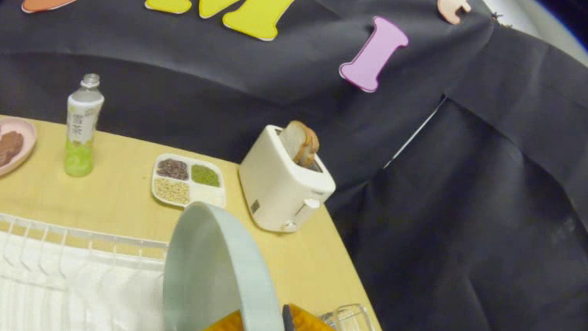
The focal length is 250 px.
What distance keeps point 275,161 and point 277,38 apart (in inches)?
15.33

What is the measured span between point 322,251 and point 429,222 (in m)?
0.450

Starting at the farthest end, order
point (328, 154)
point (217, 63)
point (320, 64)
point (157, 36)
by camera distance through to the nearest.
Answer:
point (328, 154)
point (320, 64)
point (217, 63)
point (157, 36)

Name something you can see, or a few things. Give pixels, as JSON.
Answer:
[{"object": "wire dish rack", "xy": [40, 297]}]

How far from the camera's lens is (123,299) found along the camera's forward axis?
241mm

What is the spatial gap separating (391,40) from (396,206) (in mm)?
699

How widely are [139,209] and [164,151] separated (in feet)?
0.801

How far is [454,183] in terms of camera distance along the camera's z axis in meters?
0.754

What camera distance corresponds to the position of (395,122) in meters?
0.892

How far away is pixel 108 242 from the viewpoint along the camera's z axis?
0.300m

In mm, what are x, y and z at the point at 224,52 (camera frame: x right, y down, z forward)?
(-166, -343, 563)

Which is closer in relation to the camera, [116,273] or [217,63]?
[116,273]

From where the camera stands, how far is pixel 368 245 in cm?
92.8

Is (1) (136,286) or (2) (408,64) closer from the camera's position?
(1) (136,286)

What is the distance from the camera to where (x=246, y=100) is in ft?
2.205

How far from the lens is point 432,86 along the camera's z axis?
2.739 ft

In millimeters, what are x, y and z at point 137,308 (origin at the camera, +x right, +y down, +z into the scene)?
(-221, 220, 244)

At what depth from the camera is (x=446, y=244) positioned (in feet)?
2.275
